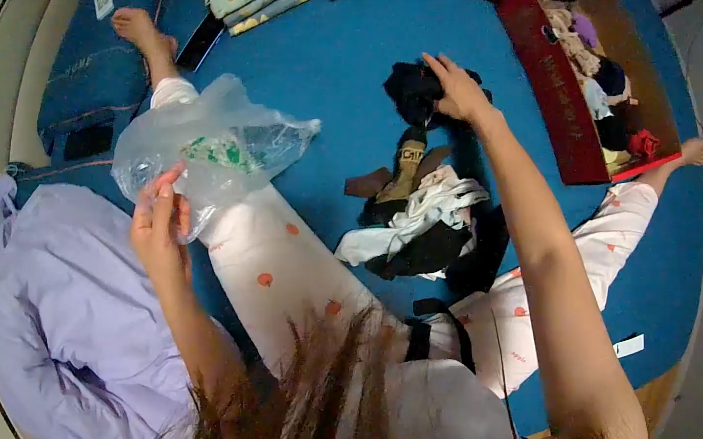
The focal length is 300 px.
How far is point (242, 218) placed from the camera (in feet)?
1.360

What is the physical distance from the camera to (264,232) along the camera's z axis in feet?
1.431

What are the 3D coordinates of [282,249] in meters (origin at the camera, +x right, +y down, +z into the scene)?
(-0.103, 0.044, 0.441)

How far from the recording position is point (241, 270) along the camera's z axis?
0.413 meters

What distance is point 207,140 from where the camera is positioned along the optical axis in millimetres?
458

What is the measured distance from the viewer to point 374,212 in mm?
504

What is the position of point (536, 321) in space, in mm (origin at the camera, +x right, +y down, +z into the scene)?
(185, 101, 249)

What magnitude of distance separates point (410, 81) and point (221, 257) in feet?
1.388

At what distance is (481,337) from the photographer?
0.439 meters

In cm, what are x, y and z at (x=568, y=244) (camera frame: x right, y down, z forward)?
(23.4, 2.3, 26.3)

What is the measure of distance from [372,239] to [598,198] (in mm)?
490

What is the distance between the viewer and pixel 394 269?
19.31 inches

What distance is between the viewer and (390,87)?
0.497 m

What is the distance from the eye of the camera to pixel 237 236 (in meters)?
0.412
